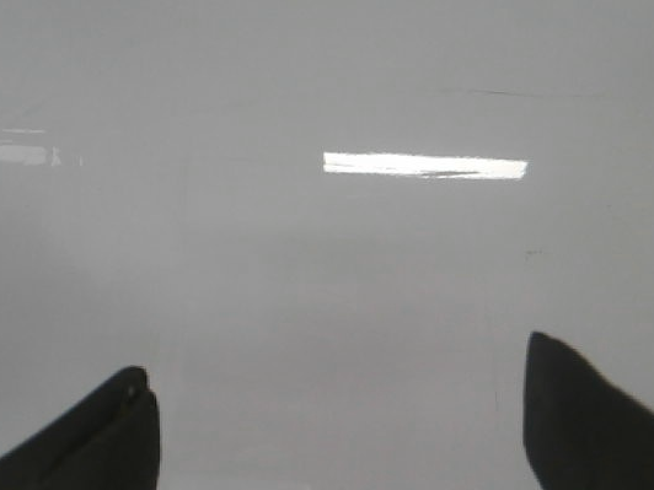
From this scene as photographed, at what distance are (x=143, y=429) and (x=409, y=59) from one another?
325 millimetres

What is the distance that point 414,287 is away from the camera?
394 millimetres

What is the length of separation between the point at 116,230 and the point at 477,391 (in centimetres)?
26.1

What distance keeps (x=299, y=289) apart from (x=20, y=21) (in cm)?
25.2

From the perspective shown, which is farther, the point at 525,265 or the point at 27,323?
the point at 27,323

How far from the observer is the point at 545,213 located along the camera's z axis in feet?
1.258

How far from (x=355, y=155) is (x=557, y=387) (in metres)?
0.302

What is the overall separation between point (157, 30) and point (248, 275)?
0.169m

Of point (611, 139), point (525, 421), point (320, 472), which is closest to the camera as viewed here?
point (525, 421)

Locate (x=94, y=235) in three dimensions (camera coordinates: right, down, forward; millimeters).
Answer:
(-156, -7, 408)

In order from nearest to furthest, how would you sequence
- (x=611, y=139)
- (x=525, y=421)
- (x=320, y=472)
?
(x=525, y=421), (x=611, y=139), (x=320, y=472)

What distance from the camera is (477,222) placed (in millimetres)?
387

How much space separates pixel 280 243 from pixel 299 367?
3.30 inches

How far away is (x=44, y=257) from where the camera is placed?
1.352 ft

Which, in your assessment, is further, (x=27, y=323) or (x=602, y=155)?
(x=27, y=323)

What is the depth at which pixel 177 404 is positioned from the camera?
0.414 metres

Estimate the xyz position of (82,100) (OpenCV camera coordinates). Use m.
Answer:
(-0.160, -0.095, 0.401)

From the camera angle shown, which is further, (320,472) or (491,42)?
(320,472)

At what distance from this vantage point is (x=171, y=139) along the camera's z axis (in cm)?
39.9

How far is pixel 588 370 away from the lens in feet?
0.341

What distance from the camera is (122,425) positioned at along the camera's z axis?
0.323 ft

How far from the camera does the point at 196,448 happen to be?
415mm

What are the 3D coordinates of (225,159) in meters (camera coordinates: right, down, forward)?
(-0.067, -0.056, 0.398)
